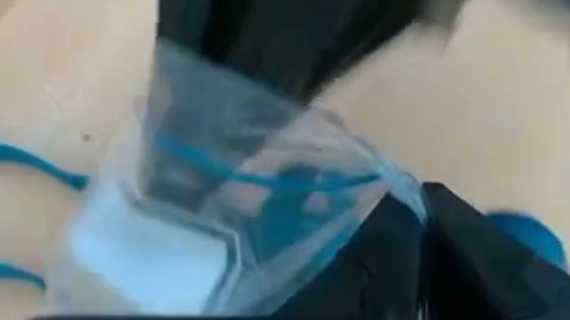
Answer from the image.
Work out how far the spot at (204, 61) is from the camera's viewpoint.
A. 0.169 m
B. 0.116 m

B

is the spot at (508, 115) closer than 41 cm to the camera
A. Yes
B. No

A

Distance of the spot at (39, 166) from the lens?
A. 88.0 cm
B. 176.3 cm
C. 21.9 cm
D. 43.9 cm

C

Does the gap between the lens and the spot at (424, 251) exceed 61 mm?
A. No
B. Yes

B

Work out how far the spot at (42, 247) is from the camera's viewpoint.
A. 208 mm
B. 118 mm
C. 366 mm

A

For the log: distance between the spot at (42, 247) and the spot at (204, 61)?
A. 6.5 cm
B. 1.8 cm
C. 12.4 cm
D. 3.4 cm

C

